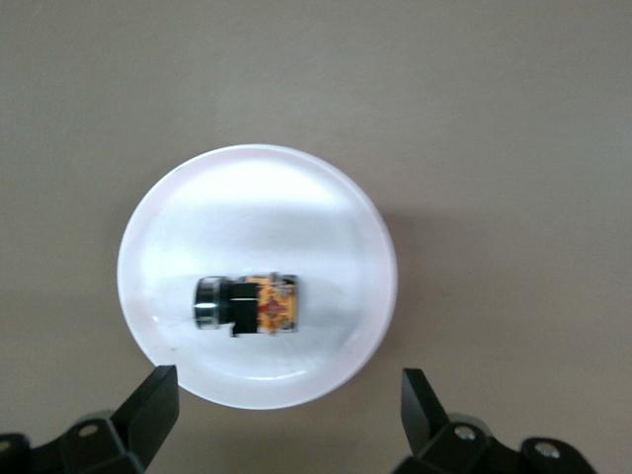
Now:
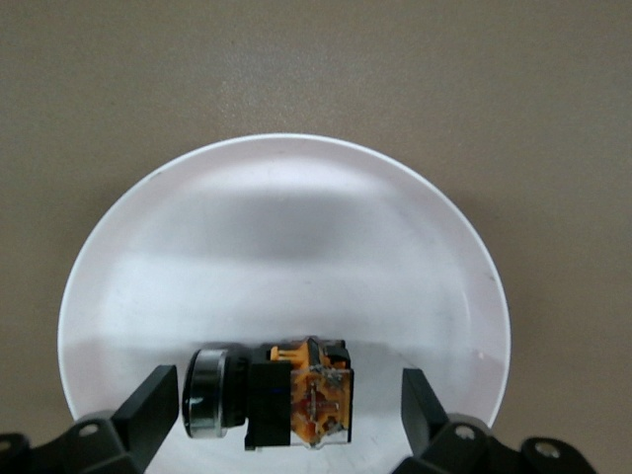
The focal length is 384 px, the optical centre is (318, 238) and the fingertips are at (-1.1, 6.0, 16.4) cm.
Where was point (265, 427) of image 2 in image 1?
[243, 321]
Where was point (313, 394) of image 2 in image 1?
[272, 301]
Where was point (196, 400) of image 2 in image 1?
[202, 304]
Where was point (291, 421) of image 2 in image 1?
[258, 317]
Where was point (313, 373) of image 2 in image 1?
[272, 288]
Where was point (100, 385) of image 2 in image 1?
[142, 303]
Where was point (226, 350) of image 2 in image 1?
[220, 278]
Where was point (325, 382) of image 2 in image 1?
[280, 294]
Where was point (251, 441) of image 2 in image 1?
[235, 331]
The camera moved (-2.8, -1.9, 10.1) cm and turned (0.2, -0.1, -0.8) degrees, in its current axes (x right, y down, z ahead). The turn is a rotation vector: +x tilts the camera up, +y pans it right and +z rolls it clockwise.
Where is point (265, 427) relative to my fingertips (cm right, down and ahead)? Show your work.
In image 1: (243, 321)
Lens distortion: small
With the camera's turn undone = (243, 321) rotated by (-0.2, 0.1, 0.8) degrees = (242, 321)
Disparity in y = 321 - 427 = -106 px
Pixels from centre = 321 - 238 = 83 px
Depth = (focal length × move down - pixels from centre × move ahead) / disparity = (384 × (-1.9) - 83 × 10.1) / (-106) = (-729.6 - 838.3) / (-106) = -1567.9 / (-106) = 14.8 cm
Right of the camera = (x - centre x) × depth / focal length = (265 - 318) × 14.8 / 384 = -2.0 cm
Down from the camera = (y - centre y) × depth / focal length = (427 - 238) × 14.8 / 384 = 7.3 cm
From the fingertips = (right, down, depth) - fingertips = (-2.0, 7.3, 14.8) - (-1.1, 6.0, 16.4) = (-0.9, 1.3, -1.6) cm
Is that point where the fingertips would close? maybe
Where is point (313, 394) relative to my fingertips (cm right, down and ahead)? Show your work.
In image 1: (272, 301)
Lens distortion: small
With the camera's turn undone = (272, 301) rotated by (-0.2, 0.1, 0.8) degrees = (272, 302)
Disparity in y = 302 - 394 = -92 px
Pixels from centre = 302 - 238 = 64 px
Depth = (focal length × move down - pixels from centre × move ahead) / disparity = (384 × (-1.9) - 64 × 10.1) / (-92) = (-729.6 - 646.4) / (-92) = -1376 / (-92) = 15.0 cm
Right of the camera = (x - centre x) × depth / focal length = (313 - 318) × 15.0 / 384 = -0.2 cm
Down from the camera = (y - centre y) × depth / focal length = (394 - 238) × 15.0 / 384 = 6.1 cm
From the fingertips = (right, down, depth) - fingertips = (-0.2, 6.1, 15.0) - (-1.1, 6.0, 16.4) = (0.9, 0.1, -1.4) cm
Is that point where the fingertips would close? yes
